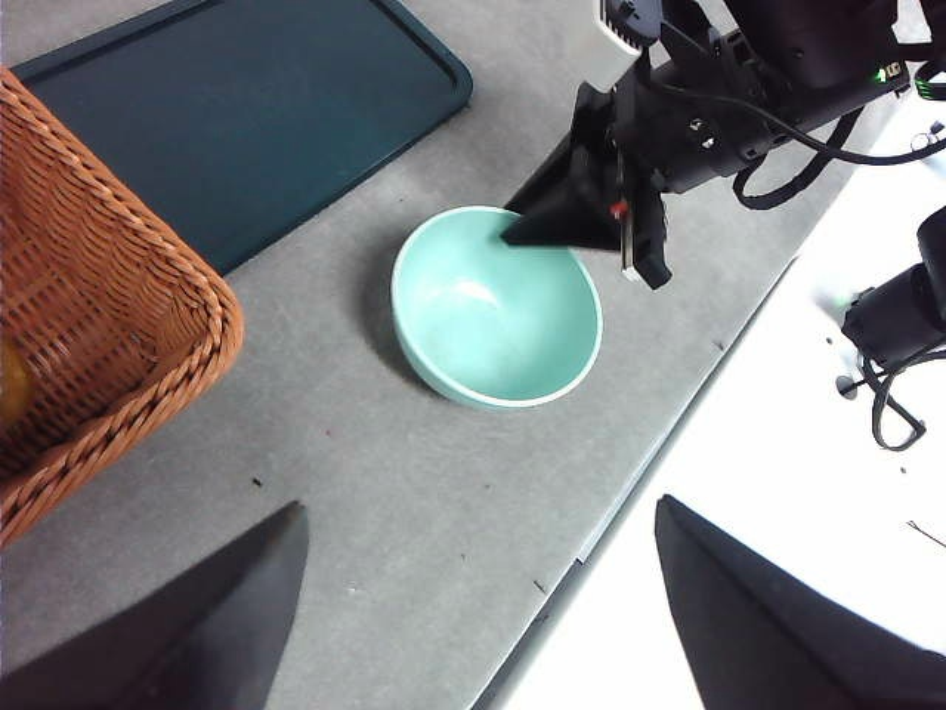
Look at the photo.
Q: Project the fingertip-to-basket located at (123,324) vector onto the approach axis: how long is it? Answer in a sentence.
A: The approach depth from the fingertips to the basket located at (123,324) is about 215 millimeters.
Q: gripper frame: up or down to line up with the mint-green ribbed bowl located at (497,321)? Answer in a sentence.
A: To aim directly at the mint-green ribbed bowl located at (497,321), the end effector must shift, in its own frame, down.
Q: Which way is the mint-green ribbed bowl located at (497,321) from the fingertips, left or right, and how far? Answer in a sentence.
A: Measured left/right from the fingertips, the mint-green ribbed bowl located at (497,321) sits 7 millimeters to the right.
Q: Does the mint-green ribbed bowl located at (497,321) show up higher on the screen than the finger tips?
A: Yes.
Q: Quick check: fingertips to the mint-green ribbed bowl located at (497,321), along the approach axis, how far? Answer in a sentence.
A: The approach-axis offset between the TCP and the mint-green ribbed bowl located at (497,321) is 293 millimeters.
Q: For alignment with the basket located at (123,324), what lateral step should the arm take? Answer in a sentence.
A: Compared with the fingertips, the basket located at (123,324) sits off to the side by 180 millimeters to the left.
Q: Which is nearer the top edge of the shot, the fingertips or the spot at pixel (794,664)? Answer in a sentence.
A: The fingertips are nearer the top of the shot than the spot at pixel (794,664).
